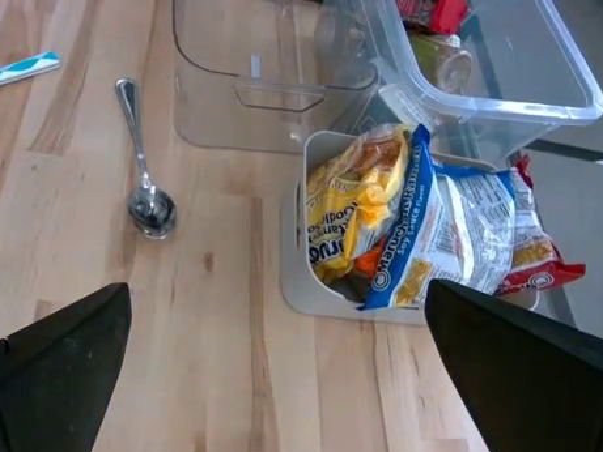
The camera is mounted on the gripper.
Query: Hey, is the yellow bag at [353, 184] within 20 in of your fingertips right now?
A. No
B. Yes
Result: B
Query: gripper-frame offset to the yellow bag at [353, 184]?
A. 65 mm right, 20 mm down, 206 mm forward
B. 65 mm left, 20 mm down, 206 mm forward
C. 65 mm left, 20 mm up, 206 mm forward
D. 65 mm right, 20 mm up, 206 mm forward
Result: A
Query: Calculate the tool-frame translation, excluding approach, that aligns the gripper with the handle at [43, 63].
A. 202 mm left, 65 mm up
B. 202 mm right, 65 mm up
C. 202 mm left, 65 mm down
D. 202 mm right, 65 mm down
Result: A
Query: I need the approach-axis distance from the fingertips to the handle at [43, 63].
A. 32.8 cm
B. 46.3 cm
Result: A
